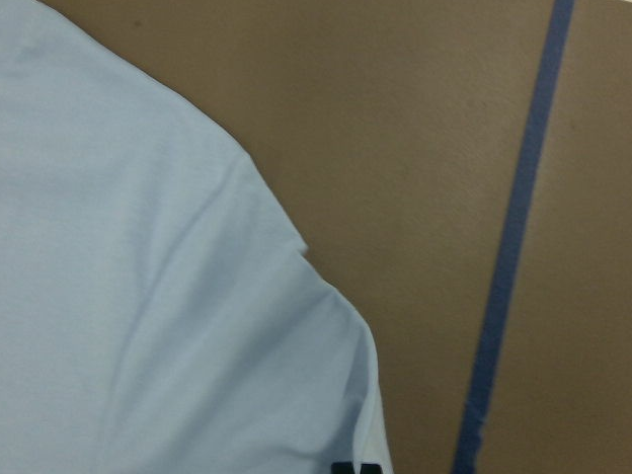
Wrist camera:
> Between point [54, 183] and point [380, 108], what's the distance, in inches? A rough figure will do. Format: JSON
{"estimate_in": 7}
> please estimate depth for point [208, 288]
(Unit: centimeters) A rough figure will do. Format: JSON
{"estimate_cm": 22}
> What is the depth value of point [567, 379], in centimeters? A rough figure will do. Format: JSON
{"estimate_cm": 20}
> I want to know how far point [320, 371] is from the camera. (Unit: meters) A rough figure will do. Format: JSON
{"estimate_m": 0.21}
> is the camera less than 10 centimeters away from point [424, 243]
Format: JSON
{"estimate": false}
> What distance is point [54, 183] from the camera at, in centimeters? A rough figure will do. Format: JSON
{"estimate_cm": 24}
